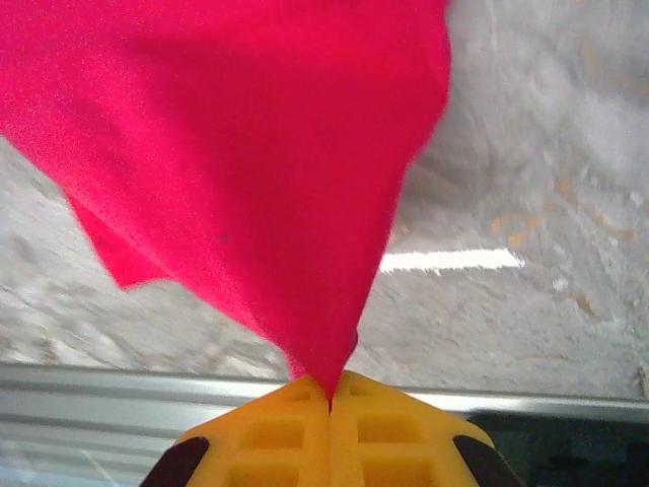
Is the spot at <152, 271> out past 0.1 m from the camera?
yes
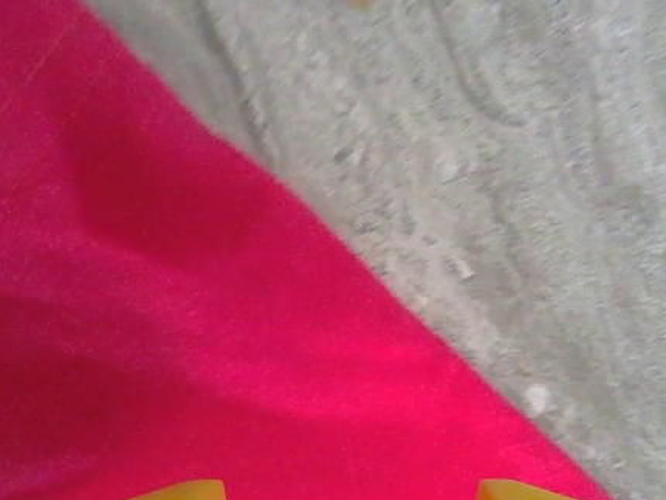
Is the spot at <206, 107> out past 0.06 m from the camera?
yes
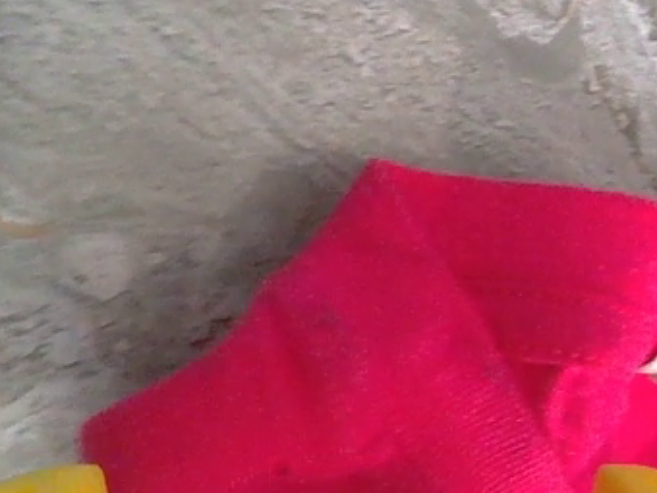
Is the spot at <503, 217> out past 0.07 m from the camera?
yes
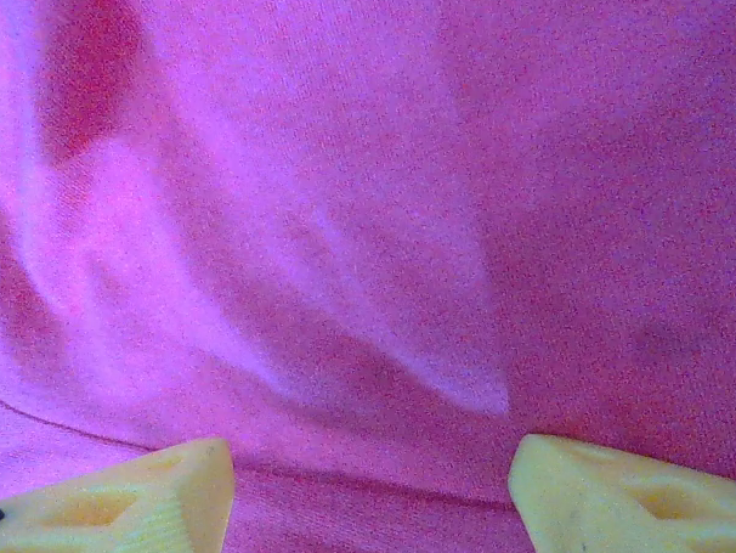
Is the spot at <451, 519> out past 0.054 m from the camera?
yes
